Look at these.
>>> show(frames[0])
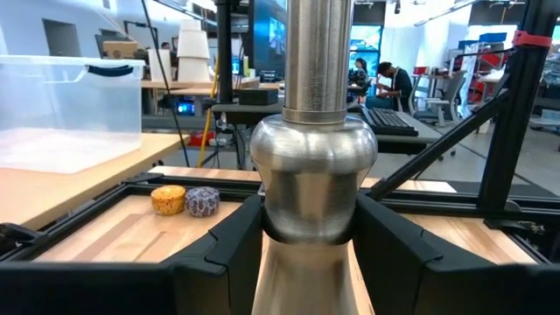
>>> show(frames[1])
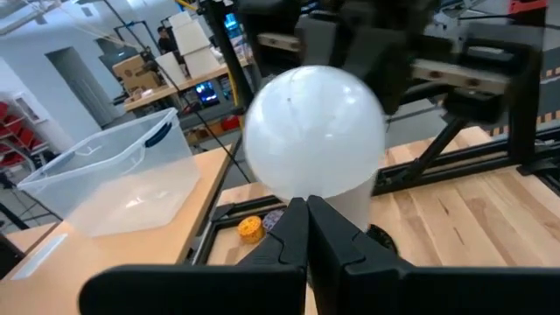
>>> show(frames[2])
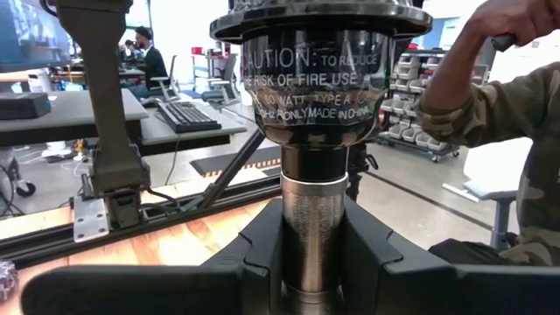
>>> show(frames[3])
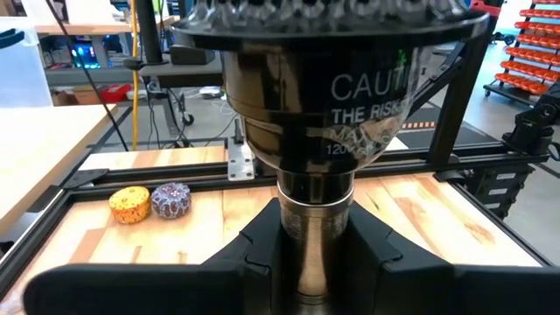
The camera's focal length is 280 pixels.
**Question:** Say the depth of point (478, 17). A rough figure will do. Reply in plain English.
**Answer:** Point (478, 17) sits 5 centimeters from the camera.

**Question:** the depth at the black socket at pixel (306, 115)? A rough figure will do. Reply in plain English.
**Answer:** Relative to the camera, the black socket at pixel (306, 115) sits at a depth of 6 centimeters.

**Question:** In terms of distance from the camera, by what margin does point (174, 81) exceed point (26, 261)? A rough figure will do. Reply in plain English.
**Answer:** The extra depth of point (174, 81) over point (26, 261) is 23 centimeters.

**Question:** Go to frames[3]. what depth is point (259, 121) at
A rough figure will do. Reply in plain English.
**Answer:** The distance between the lens and point (259, 121) is 6 centimeters.

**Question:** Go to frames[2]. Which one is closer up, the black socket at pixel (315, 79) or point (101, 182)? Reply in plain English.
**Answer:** Of the black socket at pixel (315, 79) and point (101, 182), the lower depth value goes to the black socket at pixel (315, 79).

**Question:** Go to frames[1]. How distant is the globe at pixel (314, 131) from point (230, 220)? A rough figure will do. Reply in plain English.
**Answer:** Straight-line distance, point (230, 220) to the globe at pixel (314, 131): 72 centimeters.

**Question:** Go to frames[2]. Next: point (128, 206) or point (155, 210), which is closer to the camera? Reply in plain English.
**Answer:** From the camera's viewpoint, the closer of point (128, 206) and point (155, 210) is point (128, 206).

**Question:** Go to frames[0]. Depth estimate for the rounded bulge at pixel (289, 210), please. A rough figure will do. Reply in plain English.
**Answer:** The camera sees the rounded bulge at pixel (289, 210) at a depth of 9 centimeters.

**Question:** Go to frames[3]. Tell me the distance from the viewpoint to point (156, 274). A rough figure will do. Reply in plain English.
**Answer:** By my estimate, point (156, 274) is 3 centimeters from the camera.

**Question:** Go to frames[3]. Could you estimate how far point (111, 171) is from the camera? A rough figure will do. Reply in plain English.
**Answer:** From the lens, point (111, 171) is about 43 centimeters away.

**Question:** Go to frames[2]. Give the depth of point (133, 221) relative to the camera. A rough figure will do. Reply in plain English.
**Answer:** From the lens, point (133, 221) is about 53 centimeters away.

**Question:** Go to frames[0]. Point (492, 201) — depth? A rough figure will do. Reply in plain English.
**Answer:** The estimated depth of point (492, 201) from the camera is 56 centimeters.

